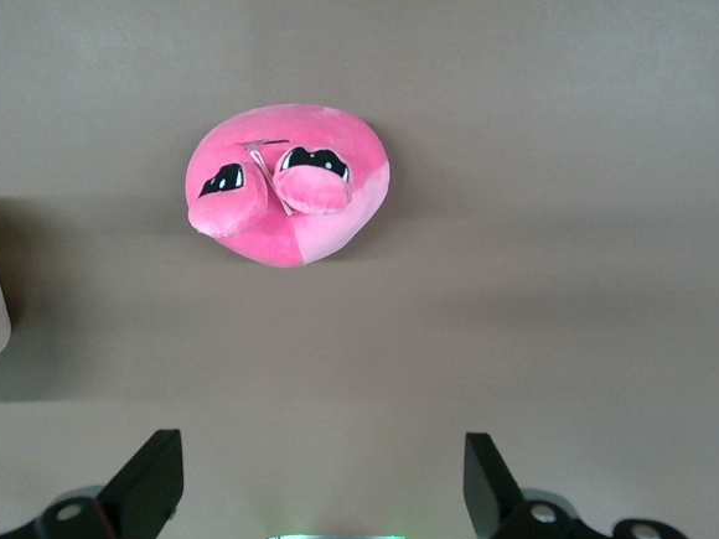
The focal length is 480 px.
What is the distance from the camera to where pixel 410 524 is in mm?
665

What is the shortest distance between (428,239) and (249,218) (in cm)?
26.1

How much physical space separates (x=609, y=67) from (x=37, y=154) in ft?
1.98

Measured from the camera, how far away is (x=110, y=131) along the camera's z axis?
0.50 metres

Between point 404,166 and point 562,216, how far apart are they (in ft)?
0.60

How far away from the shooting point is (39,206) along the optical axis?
1.734 ft

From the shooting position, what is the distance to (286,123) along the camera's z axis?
38.9cm

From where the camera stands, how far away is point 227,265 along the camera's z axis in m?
0.55

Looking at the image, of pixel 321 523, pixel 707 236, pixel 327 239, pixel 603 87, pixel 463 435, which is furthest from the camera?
pixel 321 523

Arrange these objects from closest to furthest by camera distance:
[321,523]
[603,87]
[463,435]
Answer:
[603,87]
[463,435]
[321,523]

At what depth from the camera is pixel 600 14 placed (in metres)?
0.47

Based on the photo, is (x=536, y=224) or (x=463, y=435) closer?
(x=536, y=224)

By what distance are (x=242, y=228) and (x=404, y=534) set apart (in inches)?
21.53

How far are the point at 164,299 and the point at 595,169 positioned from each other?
50.6 cm

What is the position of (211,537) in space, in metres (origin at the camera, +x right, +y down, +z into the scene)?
(-0.210, 0.380, 0.675)

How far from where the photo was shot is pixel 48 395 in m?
0.60

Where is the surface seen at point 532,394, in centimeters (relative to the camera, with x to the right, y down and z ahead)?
(21.7, 15.7, 59.8)

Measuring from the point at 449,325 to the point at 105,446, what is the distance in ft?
1.56

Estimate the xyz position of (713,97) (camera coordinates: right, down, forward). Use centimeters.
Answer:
(36.5, -17.8, 48.8)

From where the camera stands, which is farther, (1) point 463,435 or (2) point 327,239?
(1) point 463,435

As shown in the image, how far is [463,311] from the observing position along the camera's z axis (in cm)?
56.4

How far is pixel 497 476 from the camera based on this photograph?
4.73 inches
